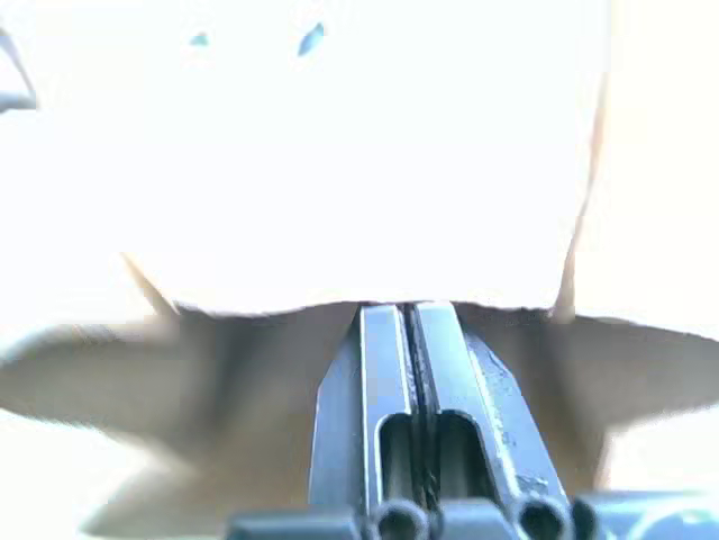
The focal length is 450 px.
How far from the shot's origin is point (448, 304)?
83 mm

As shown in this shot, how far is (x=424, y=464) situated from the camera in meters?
0.063

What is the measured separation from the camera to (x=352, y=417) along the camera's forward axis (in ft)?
0.214

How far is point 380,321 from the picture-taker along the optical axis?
0.259ft

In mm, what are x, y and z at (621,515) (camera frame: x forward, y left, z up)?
(49, -30, -27)

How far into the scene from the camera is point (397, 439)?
0.204ft

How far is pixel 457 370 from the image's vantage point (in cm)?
6.8

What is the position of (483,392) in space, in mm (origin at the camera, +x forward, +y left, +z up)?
(68, -20, -19)

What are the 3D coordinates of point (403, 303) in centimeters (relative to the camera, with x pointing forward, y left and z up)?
(8.6, -1.0, -0.6)

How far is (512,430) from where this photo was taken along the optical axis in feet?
0.203

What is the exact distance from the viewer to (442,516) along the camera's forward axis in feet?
0.173

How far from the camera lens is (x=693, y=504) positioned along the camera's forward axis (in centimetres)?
5.1
